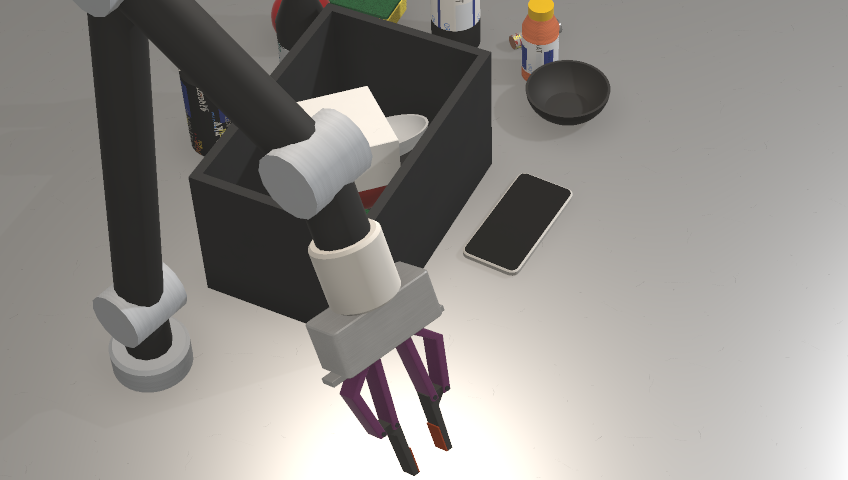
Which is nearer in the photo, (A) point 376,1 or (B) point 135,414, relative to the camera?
(B) point 135,414

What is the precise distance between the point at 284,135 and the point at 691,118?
787mm

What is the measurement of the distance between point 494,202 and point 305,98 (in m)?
0.241

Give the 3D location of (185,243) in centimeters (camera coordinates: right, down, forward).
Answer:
(-26.4, 0.4, 203.1)

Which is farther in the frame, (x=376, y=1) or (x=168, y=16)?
(x=376, y=1)

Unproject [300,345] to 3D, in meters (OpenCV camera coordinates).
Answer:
(-0.130, 0.111, 1.927)

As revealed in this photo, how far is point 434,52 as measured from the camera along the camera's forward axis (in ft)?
6.569

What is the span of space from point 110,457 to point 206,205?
27.3 centimetres

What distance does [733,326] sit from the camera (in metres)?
1.927

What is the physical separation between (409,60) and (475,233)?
0.205 m

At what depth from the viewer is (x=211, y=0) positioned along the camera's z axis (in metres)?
2.315

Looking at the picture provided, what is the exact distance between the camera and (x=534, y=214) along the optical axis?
2034 millimetres

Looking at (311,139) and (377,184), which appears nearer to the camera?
(311,139)

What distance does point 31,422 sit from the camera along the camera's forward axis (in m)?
1.868

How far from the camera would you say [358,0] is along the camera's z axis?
2.256 meters

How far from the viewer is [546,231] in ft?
6.621

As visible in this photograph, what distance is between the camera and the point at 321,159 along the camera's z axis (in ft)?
4.856
